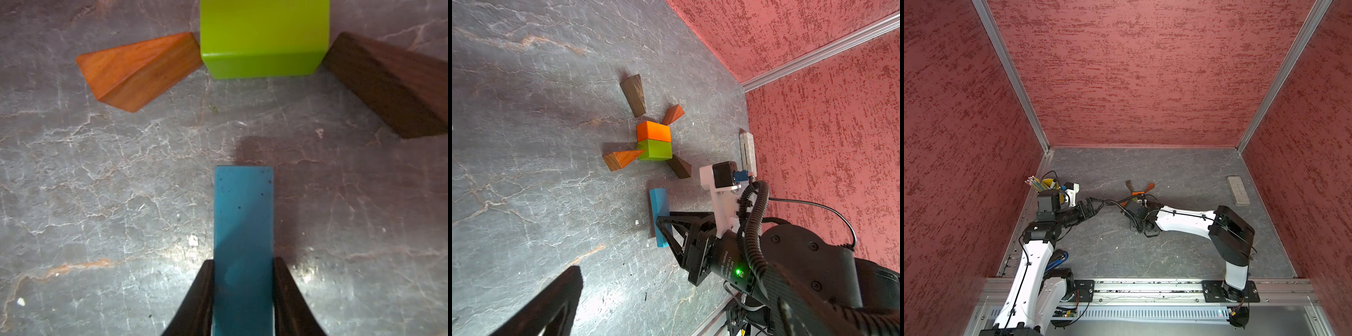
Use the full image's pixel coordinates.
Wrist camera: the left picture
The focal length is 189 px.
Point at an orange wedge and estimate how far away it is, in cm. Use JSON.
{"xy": [139, 70], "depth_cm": 9.6}
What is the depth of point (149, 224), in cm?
12.9
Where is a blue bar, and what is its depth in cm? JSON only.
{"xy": [243, 215], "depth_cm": 9.1}
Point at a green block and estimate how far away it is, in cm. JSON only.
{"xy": [265, 38], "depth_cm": 8.9}
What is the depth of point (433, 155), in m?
0.109
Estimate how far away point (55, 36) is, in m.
0.132
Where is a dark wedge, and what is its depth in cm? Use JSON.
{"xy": [398, 87], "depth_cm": 8.8}
